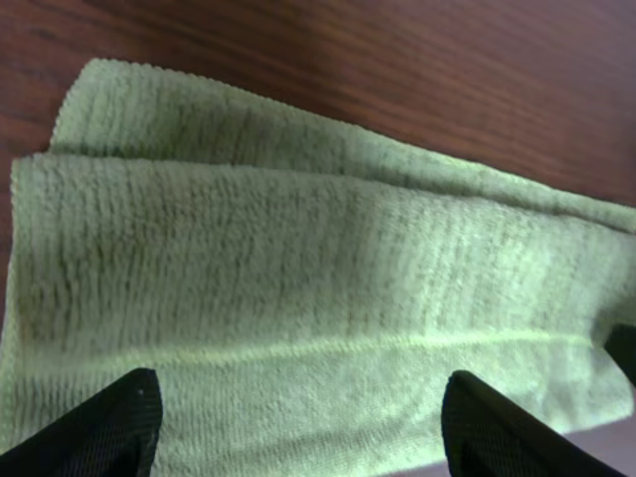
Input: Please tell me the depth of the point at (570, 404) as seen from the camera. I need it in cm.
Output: 22.3 centimeters
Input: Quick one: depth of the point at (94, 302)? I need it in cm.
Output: 11.0 centimeters
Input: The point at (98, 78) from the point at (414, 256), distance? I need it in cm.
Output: 11.8 centimeters
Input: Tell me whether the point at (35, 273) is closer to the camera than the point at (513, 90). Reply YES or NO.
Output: YES
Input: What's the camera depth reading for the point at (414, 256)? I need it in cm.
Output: 16.0 centimeters
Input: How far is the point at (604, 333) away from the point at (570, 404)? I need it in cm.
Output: 4.4 centimeters
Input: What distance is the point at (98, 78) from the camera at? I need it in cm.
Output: 11.9 centimeters
